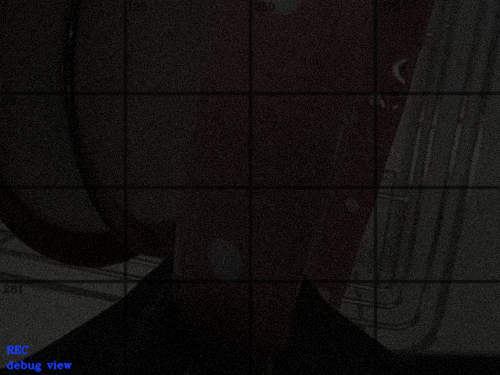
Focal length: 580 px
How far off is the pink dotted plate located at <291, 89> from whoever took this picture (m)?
Around 0.088 m
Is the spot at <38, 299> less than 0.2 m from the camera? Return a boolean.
False
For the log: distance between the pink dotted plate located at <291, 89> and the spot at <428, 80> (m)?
Around 0.337 m
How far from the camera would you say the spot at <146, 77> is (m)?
Around 0.296 m
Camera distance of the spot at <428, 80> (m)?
Around 0.399 m
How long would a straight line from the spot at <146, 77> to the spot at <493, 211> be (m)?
Around 0.255 m
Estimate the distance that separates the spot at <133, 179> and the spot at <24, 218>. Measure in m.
Around 0.055 m
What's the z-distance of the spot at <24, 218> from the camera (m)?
Around 0.268 m
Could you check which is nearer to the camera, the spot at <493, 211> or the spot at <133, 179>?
The spot at <133, 179>
